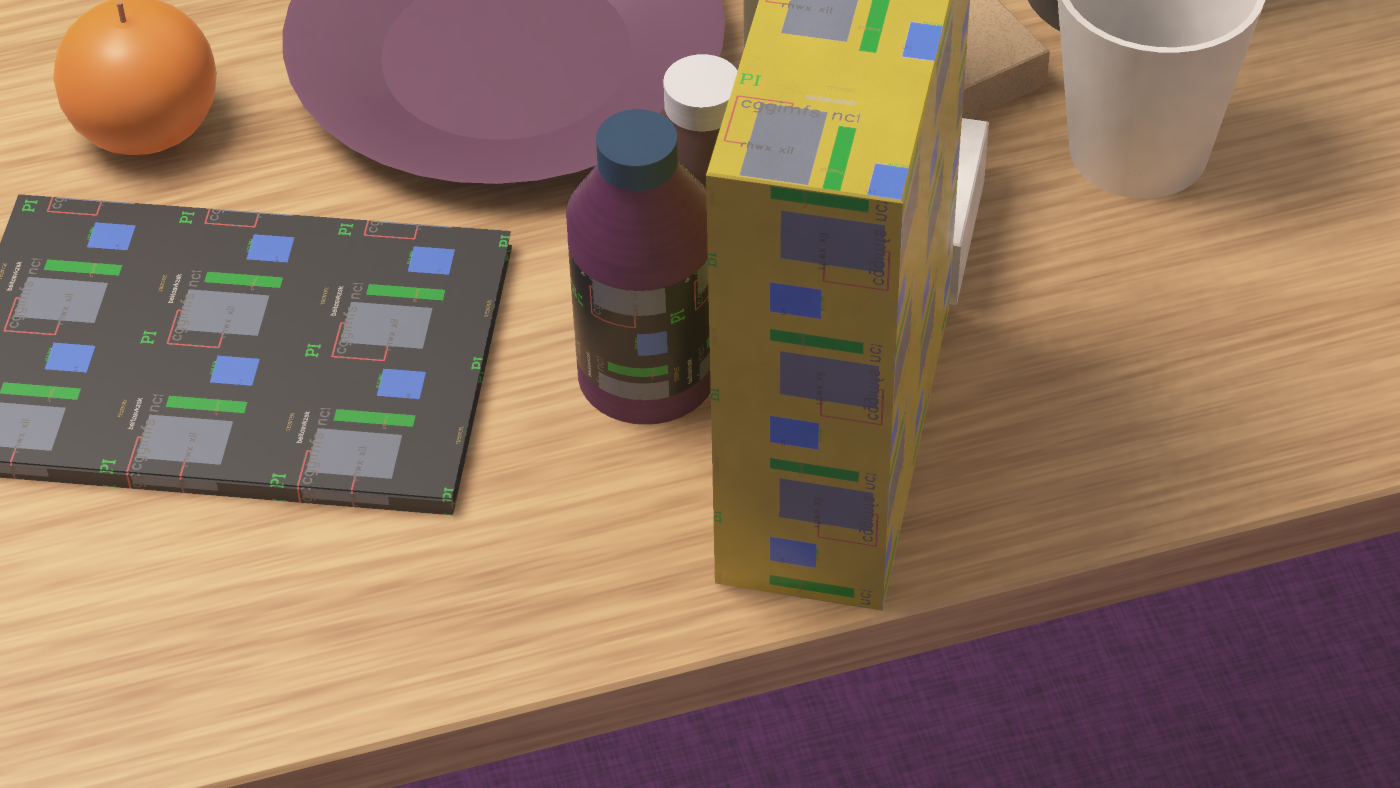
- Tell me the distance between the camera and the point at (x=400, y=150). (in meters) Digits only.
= 1.262
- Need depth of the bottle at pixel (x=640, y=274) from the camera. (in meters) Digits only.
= 1.115
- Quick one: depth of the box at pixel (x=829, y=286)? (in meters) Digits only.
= 0.990
